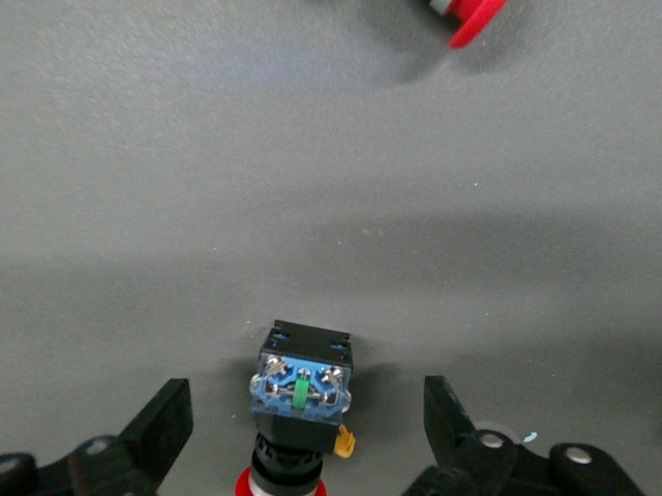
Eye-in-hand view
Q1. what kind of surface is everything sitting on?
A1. plain grey, slightly scuffed surface

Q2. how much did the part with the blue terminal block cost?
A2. Can't tell its price from a photo.

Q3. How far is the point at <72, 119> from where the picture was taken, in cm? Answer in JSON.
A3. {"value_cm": 14.9}

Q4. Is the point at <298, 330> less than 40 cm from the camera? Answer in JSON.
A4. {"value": true}

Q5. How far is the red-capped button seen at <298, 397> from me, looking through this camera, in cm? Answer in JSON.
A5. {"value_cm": 14.6}

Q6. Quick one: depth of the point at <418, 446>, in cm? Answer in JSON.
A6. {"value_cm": 18.4}

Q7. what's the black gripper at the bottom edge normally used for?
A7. It's for grasping and picking up objects.

